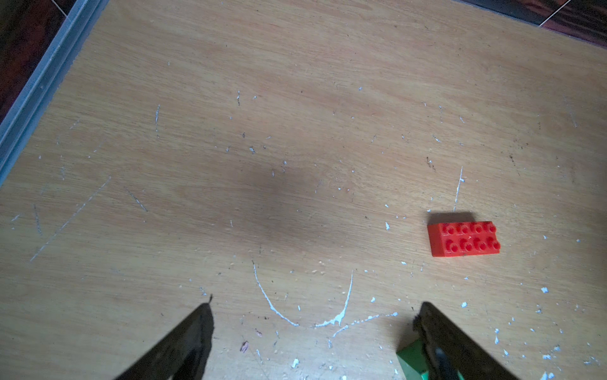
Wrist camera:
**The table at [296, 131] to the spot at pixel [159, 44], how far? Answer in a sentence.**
In the real scene, the table at [296, 131] and the spot at pixel [159, 44] are separated by 18.7 cm, point to point.

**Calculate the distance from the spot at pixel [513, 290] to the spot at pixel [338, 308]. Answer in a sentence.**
Measured point to point, the spot at pixel [513, 290] and the spot at pixel [338, 308] are 19.9 cm apart.

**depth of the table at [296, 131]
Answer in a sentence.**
The distance from the camera to the table at [296, 131] is 24.3 cm.

